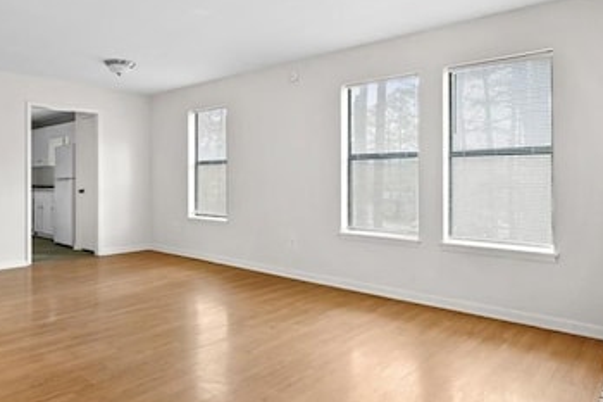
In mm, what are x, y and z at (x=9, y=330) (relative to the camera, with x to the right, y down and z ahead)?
(-2183, 963, 3226)

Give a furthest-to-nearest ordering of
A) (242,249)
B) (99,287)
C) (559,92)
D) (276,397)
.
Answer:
1. (242,249)
2. (99,287)
3. (559,92)
4. (276,397)

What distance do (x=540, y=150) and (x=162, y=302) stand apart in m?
3.36

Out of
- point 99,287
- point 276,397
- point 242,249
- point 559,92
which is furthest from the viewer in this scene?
point 242,249

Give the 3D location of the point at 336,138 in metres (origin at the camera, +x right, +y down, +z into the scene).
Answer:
(0.33, -0.66, 4.93)

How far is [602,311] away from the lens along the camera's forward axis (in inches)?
142

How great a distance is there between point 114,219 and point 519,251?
17.3ft

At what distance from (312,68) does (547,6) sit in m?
2.19

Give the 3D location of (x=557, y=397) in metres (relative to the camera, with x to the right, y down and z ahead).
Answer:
(1.29, 1.00, 2.67)

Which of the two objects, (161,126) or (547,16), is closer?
(547,16)

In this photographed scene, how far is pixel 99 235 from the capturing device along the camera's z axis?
6469 mm

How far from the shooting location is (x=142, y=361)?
281 centimetres

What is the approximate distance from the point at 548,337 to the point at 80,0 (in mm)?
4160

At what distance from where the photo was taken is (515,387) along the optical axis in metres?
2.76

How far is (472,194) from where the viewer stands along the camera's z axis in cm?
418

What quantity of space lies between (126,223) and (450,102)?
4886mm

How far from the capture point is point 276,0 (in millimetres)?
3380

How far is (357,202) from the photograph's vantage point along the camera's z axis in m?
4.91

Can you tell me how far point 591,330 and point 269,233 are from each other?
316cm

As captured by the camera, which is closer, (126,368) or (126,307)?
(126,368)

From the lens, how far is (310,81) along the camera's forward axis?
16.7 ft

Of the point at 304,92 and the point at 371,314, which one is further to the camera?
the point at 304,92

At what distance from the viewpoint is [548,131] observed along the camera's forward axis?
3.80 metres
